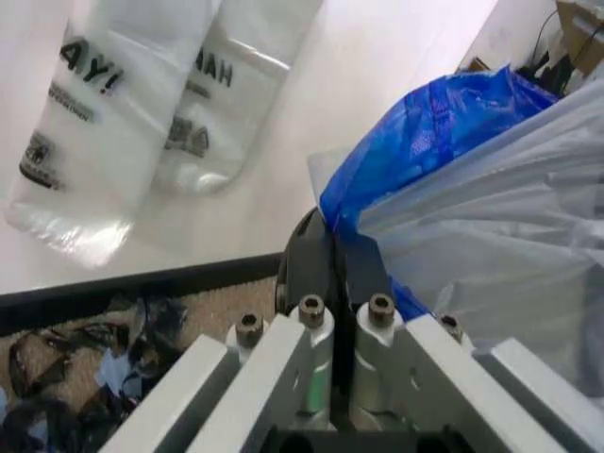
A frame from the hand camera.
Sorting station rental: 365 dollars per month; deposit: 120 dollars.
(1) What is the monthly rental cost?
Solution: The monthly rental cost is 365 dollars.
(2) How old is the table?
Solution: I can't tell the table's age from the photo.
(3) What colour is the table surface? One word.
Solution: White
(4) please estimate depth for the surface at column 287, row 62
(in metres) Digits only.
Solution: 0.332
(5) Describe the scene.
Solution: A gripper is holding crumpled plastic bags over the edge of a pale table with a dark border. Clear plastic packaging with black printing lies flat on the table. Dark, shiny plastic scraps lie on a brownish surface at the lower left.
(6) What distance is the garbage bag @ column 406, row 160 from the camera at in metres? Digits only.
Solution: 0.129
